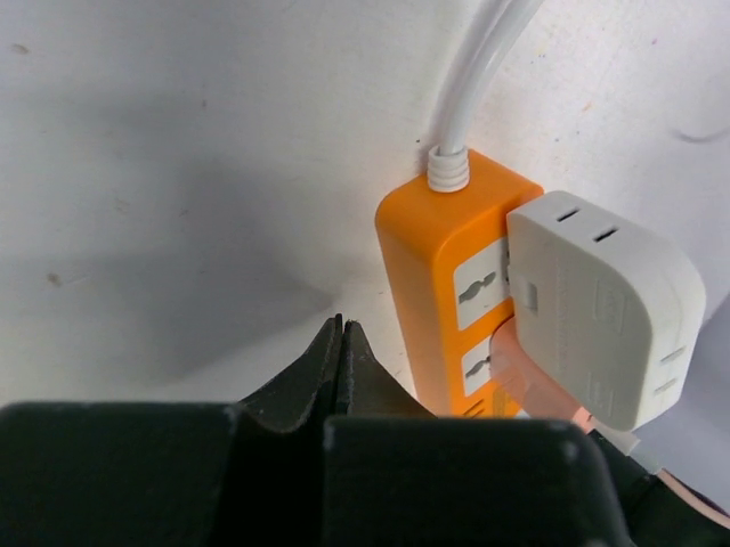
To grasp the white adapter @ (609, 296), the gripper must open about 6.4 cm.
